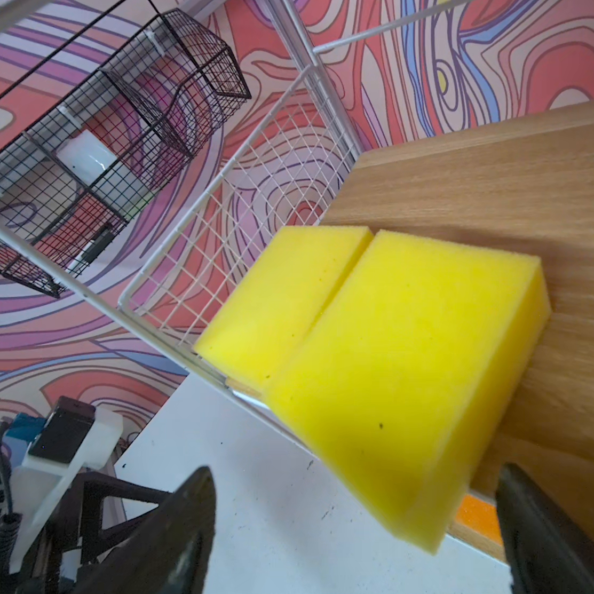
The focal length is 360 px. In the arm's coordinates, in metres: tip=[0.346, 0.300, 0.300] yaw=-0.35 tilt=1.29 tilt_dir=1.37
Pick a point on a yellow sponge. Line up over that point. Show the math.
Yellow sponge: at (394, 386)
Going straight down, the gripper lands at: (361, 494)
Gap right in the image: about 0.013 m
Gap up in the image: about 0.027 m
Image right, in the arm's axes = (cos(yaw), sin(yaw)) = (cos(-0.35), sin(-0.35)) = (0.939, -0.343)
Image up, in the arm's axes = (-sin(yaw), cos(yaw)) = (0.343, 0.939)
Move = gap right * image right + gap up * image up = 0.013 * (0.939, -0.343) + 0.027 * (0.343, 0.939) = (0.021, 0.021) m
Goal = tip + move = (0.346, 0.300) + (0.021, 0.021) = (0.367, 0.321) m
Length of the move = sqrt(0.021^2 + 0.021^2) = 0.030 m
Lined up before the move (within 0.02 m)? 0.030 >= 0.02, so no
